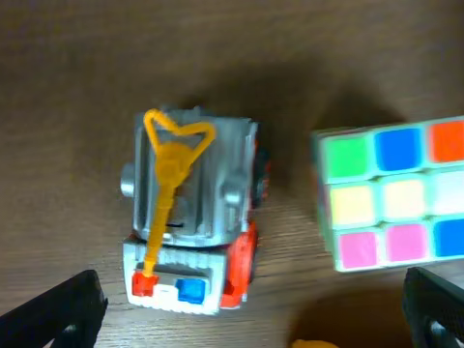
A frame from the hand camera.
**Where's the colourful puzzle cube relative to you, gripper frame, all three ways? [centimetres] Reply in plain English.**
Reaching the colourful puzzle cube means the fingers travel 5 cm right, 2 cm up and 4 cm forward.

